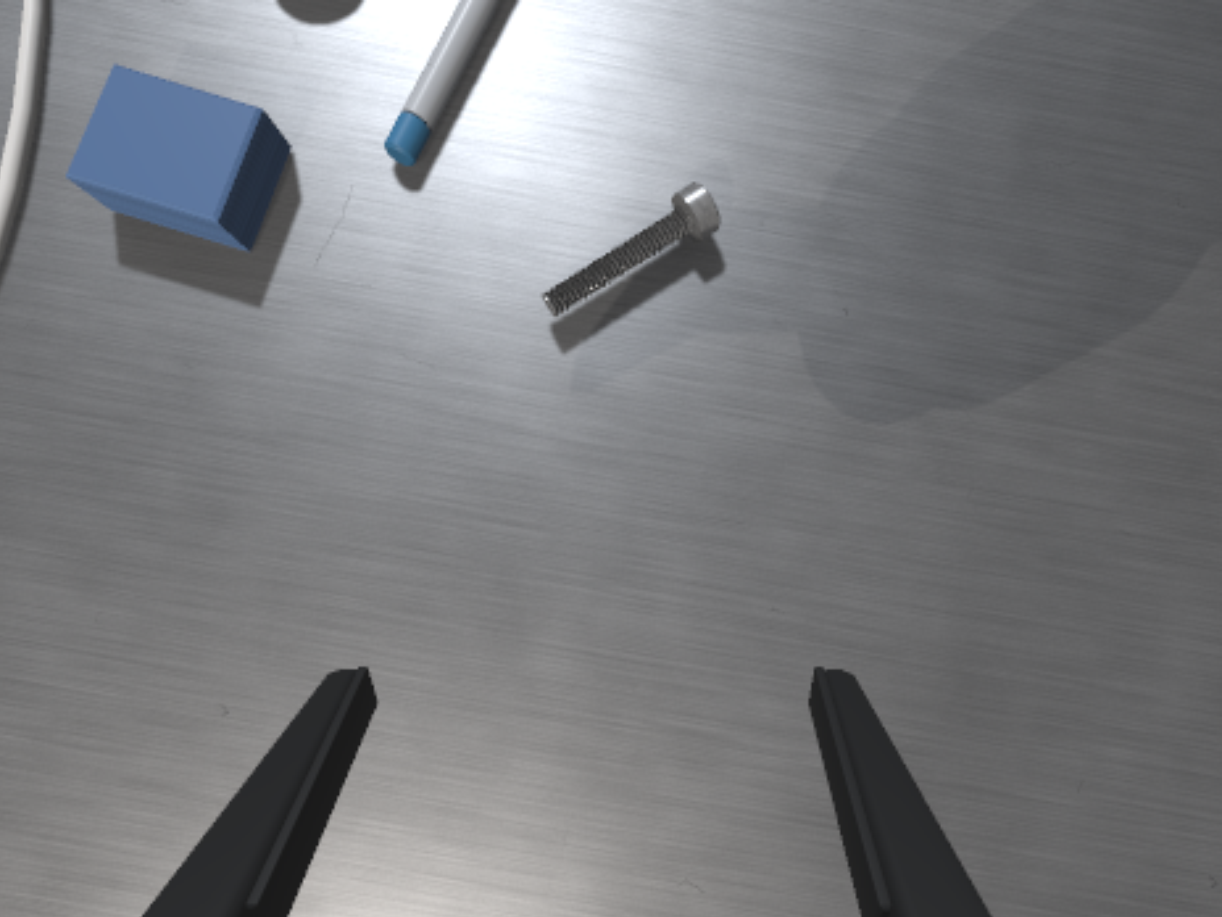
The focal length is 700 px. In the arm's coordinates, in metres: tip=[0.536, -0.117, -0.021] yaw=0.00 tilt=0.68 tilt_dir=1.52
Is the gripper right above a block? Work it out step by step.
Block: at (180, 156)
Where the gripper would land if it went straight down: (603, 647)
Error right in the image: about -0.115 m
Error up in the image: about 0.134 m
Image right, in the arm's axes = (cos(yaw), sin(yaw)) = (cos(0.00), sin(0.00)) = (1.000, 0.000)
Image up, in the arm's axes = (-sin(yaw), cos(yaw)) = (0.000, 1.000)
Move = error right * image right + error up * image up = -0.115 * (1.000, 0.000) + 0.134 * (0.000, 1.000) = (-0.115, 0.134) m
New position = tip + move = (0.536, -0.117) + (-0.115, 0.134) = (0.421, 0.017) m
Length of the move = sqrt((-0.115)^2 + 0.134^2) = 0.177 m
Lined up (within 0.02 m)? 0.177 >= 0.02, so no
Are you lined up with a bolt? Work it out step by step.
Bolt: at (641, 249)
Where the gripper would land if it went straight down: (603, 647)
Error right in the image: about 0.011 m
Error up in the image: about 0.113 m
Image right, in the arm's axes = (cos(yaw), sin(yaw)) = (cos(0.00), sin(0.00)) = (1.000, 0.000)
Image up, in the arm's axes = (-sin(yaw), cos(yaw)) = (0.000, 1.000)
Move = error right * image right + error up * image up = 0.011 * (1.000, 0.000) + 0.113 * (0.000, 1.000) = (0.011, 0.113) m
New position = tip + move = (0.536, -0.117) + (0.011, 0.113) = (0.547, -0.004) m
Length of the move = sqrt(0.011^2 + 0.113^2) = 0.114 m
Lined up (within 0.02 m)? 0.114 >= 0.02, so no
